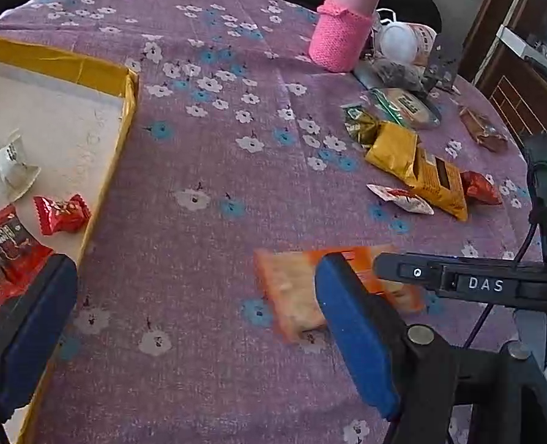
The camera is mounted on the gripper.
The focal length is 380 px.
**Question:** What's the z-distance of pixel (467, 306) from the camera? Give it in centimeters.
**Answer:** Approximately 32.5 cm

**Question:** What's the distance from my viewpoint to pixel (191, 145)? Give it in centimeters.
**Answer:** Approximately 32.6 cm

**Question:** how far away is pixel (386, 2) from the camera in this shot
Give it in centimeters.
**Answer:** Approximately 138.2 cm

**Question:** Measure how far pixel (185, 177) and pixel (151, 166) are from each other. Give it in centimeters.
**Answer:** Approximately 3.0 cm

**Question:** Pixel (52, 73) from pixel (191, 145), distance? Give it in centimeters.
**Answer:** Approximately 15.1 cm

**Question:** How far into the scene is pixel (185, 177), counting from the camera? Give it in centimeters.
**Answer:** Approximately 30.0 cm

